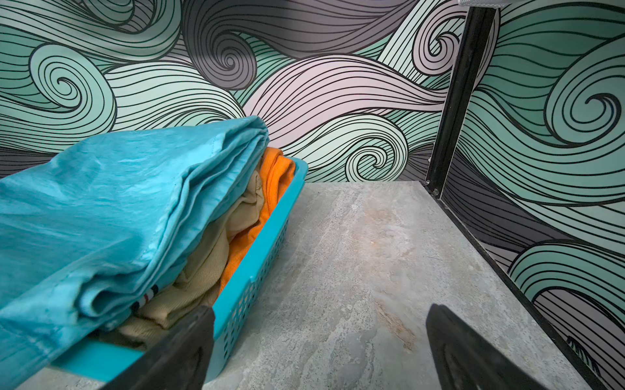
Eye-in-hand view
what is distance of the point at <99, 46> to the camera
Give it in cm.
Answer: 40.3 cm or so.
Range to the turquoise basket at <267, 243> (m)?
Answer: Depth: 0.187 m.
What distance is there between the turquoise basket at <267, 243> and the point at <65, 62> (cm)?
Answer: My estimate is 55.3 cm.
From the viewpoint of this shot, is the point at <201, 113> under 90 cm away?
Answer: yes
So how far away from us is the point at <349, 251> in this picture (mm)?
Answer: 311 mm, roughly.
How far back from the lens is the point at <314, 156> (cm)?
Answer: About 50.8 cm from the camera.
